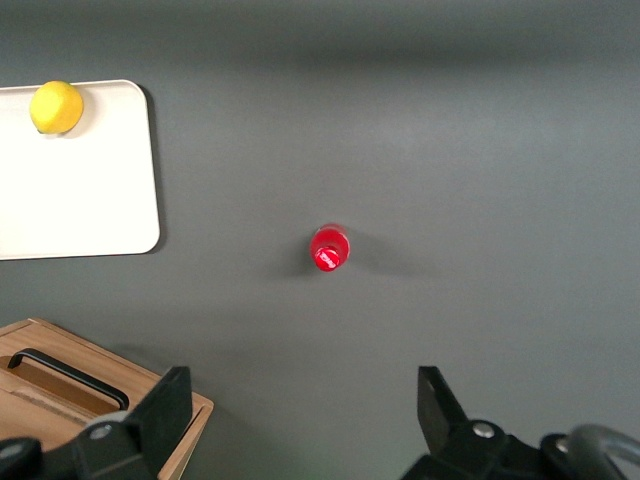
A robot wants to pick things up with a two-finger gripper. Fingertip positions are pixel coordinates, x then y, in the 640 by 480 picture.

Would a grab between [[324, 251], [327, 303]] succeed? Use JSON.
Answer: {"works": false, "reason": "finger_hits_object"}

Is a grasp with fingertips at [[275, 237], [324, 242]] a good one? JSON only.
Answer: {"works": false, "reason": "finger_hits_object"}

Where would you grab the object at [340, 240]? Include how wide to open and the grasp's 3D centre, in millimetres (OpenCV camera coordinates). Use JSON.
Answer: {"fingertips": [[304, 256], [353, 259]], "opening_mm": 63, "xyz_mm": [6, 22, 490]}

